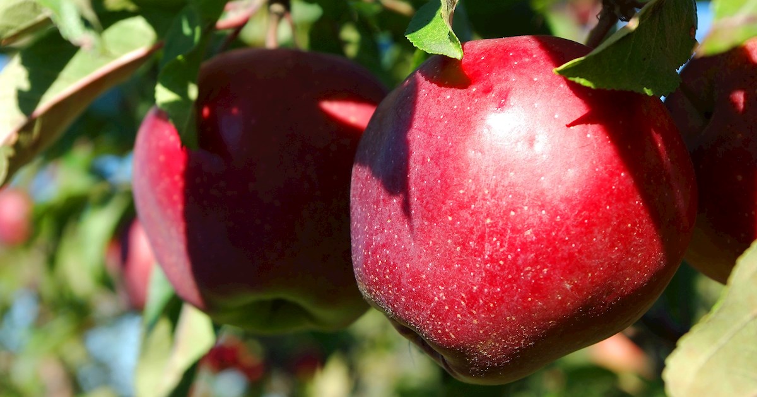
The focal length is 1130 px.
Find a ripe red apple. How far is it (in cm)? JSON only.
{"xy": [517, 208], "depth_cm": 25.4}
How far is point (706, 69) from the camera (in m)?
0.28
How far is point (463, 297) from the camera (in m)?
0.26
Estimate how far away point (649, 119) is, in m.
0.26
